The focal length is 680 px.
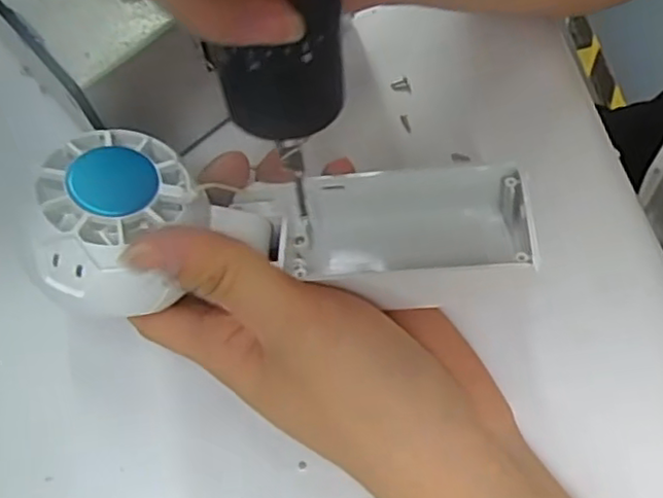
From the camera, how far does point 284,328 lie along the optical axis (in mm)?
201

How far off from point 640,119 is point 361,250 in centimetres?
37.6

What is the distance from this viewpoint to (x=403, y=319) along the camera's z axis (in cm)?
23.1

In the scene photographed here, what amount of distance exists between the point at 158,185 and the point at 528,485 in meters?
0.148

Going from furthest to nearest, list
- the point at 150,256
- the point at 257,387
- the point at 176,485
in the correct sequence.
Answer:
the point at 176,485 > the point at 257,387 > the point at 150,256

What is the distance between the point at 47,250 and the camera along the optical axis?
206 mm

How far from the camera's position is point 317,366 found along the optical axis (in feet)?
0.648

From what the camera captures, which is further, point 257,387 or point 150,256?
point 257,387

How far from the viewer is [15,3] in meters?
0.222

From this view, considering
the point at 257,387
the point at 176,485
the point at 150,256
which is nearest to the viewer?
the point at 150,256

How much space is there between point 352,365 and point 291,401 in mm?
24

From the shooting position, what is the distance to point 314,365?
19.8 centimetres

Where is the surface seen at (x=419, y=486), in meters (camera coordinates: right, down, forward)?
(0.026, 0.069, 0.196)

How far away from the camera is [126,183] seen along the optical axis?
0.698 feet

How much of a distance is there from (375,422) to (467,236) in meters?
0.083

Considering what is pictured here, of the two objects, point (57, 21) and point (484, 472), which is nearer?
point (484, 472)

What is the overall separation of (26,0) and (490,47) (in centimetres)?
18.7

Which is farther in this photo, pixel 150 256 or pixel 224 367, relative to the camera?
pixel 224 367

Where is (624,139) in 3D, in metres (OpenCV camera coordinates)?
(0.230, -0.086, 0.532)

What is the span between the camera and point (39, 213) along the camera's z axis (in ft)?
0.670

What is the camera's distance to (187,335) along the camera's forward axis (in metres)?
0.236

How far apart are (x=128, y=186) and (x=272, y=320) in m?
0.062

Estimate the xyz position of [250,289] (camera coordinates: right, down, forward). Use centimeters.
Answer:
(-2.4, 1.2, 20.1)
